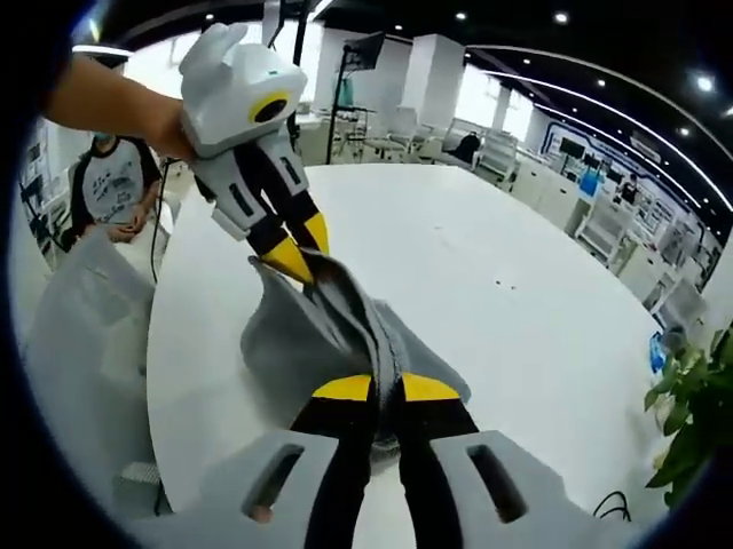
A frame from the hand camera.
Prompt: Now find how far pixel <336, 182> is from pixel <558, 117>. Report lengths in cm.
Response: Best guess: 800 cm.

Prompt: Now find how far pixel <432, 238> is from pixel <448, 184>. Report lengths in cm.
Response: Best guess: 43 cm.

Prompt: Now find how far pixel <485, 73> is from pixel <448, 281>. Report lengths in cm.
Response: Best guess: 654 cm.

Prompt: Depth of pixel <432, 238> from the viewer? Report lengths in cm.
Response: It's 51 cm away.

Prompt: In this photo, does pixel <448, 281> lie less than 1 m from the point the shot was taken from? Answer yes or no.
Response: Yes.

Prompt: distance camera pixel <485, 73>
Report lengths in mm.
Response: It's roughly 4086 mm from the lens.

